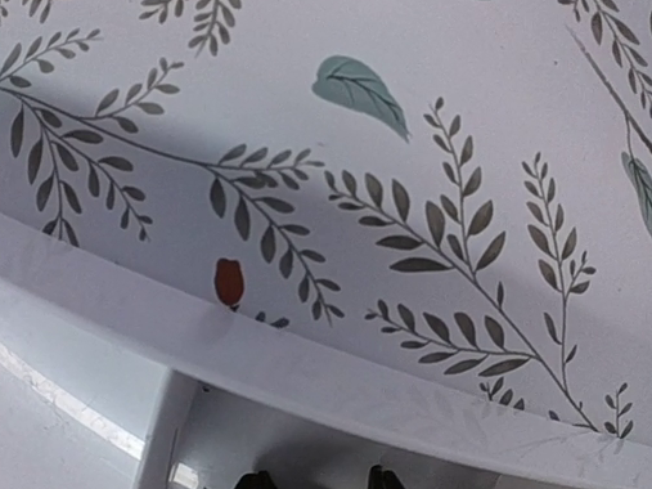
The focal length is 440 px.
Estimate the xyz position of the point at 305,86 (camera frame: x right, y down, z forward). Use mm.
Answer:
(-4, -33, 87)

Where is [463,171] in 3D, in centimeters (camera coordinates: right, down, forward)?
(2.9, -1.6, 9.0)

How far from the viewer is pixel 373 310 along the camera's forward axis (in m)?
0.091

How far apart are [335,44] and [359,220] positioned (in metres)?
0.038

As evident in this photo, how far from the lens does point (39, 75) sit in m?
0.083

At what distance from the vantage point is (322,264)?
90mm

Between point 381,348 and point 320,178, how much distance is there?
38 millimetres

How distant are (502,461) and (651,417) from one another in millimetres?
61

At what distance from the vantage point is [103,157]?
8.6 cm

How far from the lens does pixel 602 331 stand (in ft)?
0.309

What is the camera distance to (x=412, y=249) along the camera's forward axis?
9.0 cm

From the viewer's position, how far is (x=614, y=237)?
0.304ft

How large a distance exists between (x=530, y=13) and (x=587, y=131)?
0.031 metres

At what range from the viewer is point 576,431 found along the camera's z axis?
95 millimetres

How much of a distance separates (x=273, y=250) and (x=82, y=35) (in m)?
0.068

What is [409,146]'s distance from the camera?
0.089 meters

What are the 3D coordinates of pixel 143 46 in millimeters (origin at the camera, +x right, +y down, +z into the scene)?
(-40, -44, 84)
